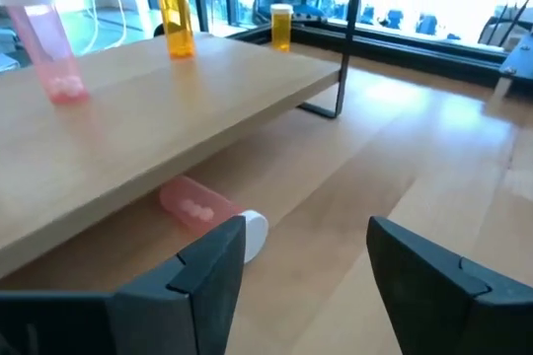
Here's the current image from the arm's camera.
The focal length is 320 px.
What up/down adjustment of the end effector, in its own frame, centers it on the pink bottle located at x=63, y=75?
0.049 metres up

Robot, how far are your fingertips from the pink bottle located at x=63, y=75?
about 0.197 metres

